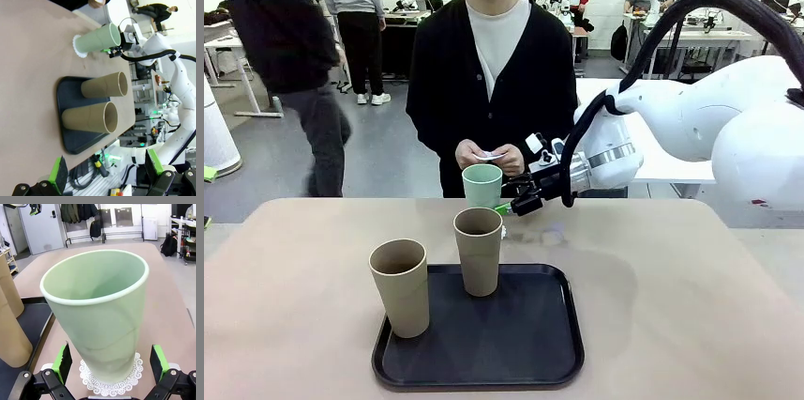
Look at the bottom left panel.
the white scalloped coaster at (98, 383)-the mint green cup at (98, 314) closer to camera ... mint green cup
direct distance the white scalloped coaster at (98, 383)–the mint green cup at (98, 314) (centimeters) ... 15.1
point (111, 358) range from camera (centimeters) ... 12.9
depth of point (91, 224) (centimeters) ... 332.2
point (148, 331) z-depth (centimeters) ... 24.9
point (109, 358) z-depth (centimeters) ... 12.9
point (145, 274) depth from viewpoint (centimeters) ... 9.9
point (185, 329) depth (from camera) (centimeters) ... 23.4
